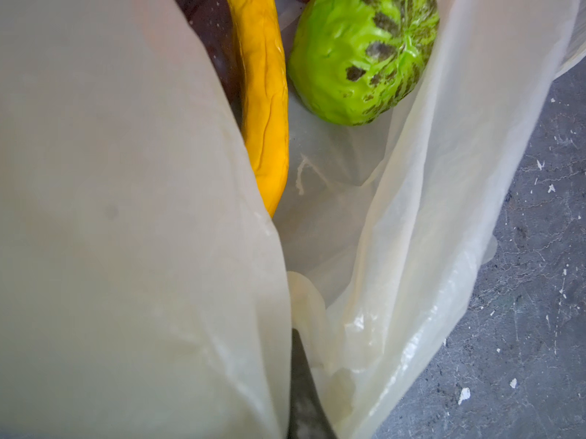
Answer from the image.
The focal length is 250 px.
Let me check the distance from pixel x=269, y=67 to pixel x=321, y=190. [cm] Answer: distance from pixel x=269, y=67 to pixel x=321, y=190 is roughly 7.1 cm
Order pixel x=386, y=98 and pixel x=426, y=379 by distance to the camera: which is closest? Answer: Of pixel x=386, y=98 and pixel x=426, y=379, the one in front from the camera's view is pixel x=386, y=98.
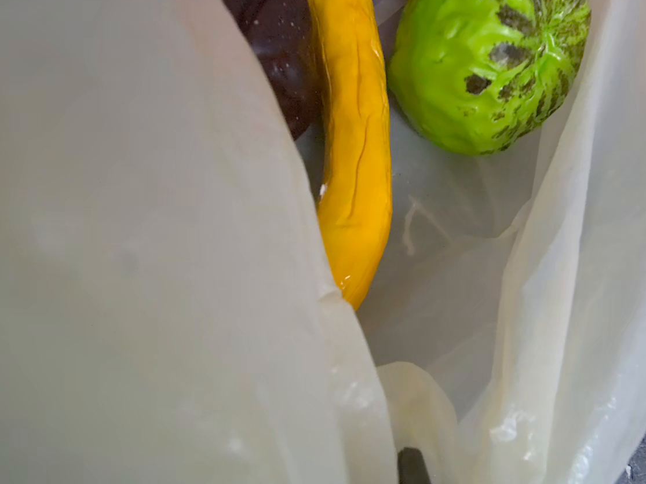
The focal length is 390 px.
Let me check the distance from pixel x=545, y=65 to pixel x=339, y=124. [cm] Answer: distance from pixel x=545, y=65 to pixel x=339, y=124 is roughly 7.2 cm
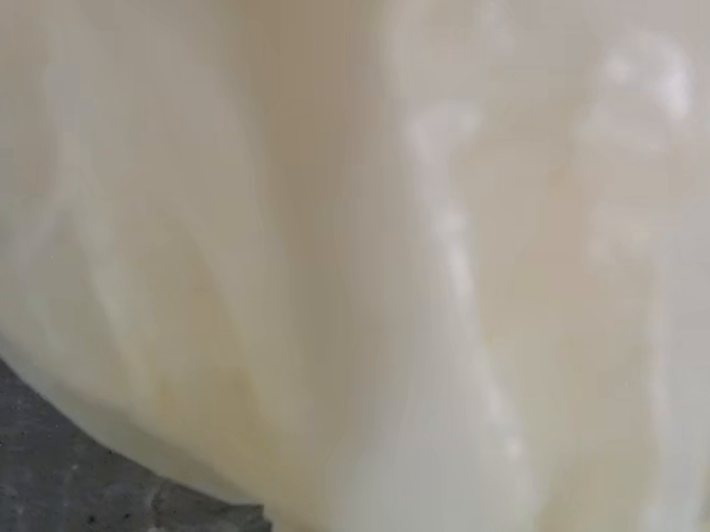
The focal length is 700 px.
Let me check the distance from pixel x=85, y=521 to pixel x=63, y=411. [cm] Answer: distance from pixel x=85, y=521 to pixel x=63, y=411 is roughly 1.6 cm
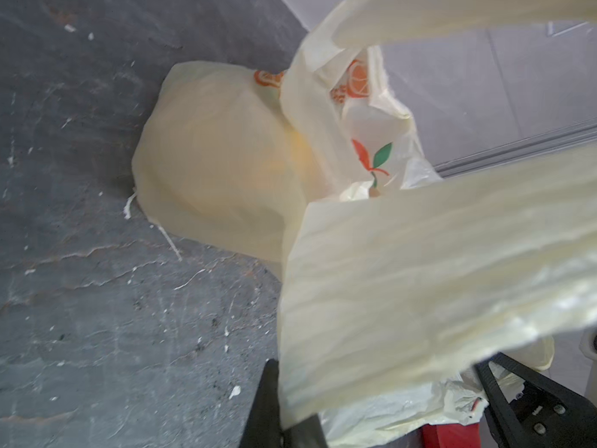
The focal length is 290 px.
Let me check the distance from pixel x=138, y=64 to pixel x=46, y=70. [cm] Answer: distance from pixel x=138, y=64 to pixel x=46, y=70 is roughly 7.3 cm
